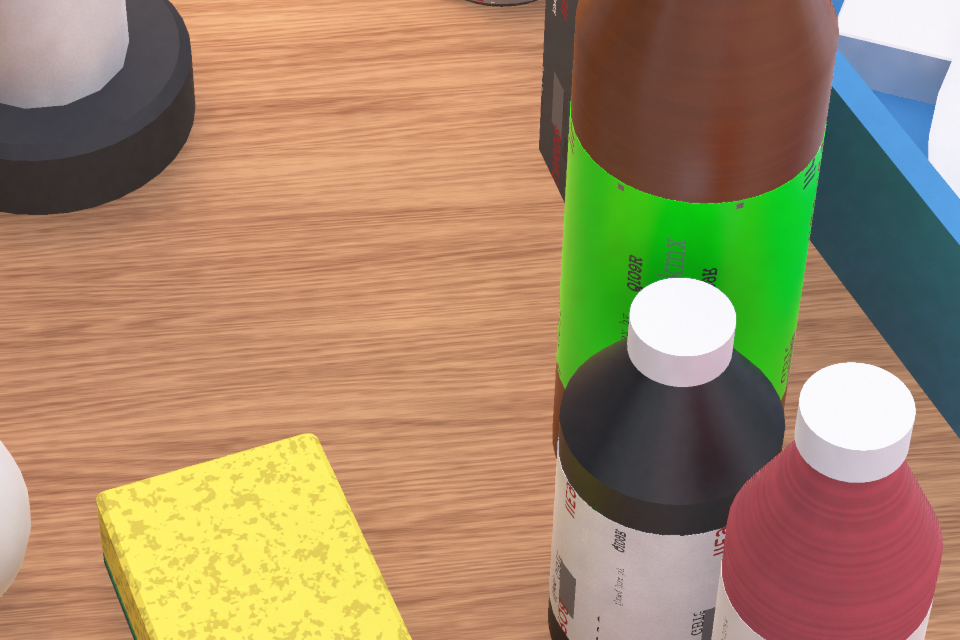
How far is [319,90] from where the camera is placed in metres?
1.08

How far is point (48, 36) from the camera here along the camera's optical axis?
1.00m

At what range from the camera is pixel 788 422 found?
0.97 meters

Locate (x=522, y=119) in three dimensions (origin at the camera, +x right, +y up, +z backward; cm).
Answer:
(1.6, 7.5, -107.1)

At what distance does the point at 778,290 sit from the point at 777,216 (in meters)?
0.04

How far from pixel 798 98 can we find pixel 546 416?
7.80 inches

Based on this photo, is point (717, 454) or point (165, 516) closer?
point (717, 454)

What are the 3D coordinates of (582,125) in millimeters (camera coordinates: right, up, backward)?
(30, 57, -841)

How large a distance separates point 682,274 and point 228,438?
0.621 feet

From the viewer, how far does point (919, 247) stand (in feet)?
3.13

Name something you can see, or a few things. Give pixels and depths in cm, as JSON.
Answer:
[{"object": "bottle", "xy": [655, 469], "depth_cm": 81.9}]

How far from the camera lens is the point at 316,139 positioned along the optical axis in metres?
1.06

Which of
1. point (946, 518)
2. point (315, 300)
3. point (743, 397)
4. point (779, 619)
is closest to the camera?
point (779, 619)

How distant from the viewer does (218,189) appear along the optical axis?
3.424 ft

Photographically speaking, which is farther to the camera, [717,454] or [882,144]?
[882,144]

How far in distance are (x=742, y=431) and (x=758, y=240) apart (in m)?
0.06

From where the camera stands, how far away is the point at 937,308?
95.5 cm

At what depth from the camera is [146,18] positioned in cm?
105.3
